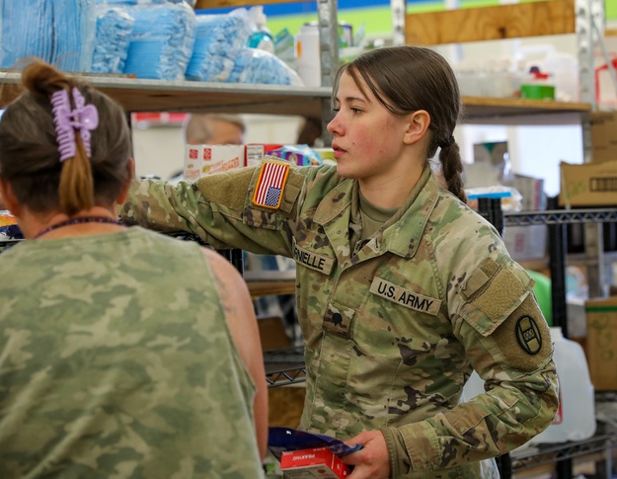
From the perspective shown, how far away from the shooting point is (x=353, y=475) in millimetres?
1870

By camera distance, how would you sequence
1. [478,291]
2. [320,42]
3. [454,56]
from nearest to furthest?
[478,291] < [320,42] < [454,56]

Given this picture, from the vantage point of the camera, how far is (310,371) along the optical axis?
2.15m

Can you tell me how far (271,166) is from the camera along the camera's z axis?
223cm

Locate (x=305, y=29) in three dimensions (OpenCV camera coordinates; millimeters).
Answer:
(-8, -599, 3219)

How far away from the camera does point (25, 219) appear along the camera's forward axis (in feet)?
4.92

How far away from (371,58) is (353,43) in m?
1.50

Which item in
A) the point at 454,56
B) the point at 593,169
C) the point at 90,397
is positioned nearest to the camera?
the point at 90,397

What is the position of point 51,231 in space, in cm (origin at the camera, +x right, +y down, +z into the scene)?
(-33, -1, 146)

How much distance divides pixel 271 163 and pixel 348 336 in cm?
40

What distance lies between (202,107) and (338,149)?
1.40 meters

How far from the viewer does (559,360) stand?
3.54 meters

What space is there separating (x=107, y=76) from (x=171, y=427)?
4.56 feet

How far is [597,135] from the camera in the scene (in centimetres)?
421

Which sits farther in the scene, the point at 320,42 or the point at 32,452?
the point at 320,42

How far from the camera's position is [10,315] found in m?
1.34

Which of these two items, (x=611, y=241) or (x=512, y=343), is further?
(x=611, y=241)

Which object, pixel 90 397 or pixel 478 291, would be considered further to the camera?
pixel 478 291

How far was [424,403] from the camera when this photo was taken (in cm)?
205

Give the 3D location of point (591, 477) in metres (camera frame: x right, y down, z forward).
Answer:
(1.06, 0.89, 4.23)

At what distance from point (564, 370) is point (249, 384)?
2.25m

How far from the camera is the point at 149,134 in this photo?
8095 mm

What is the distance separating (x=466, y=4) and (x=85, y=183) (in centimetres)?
695
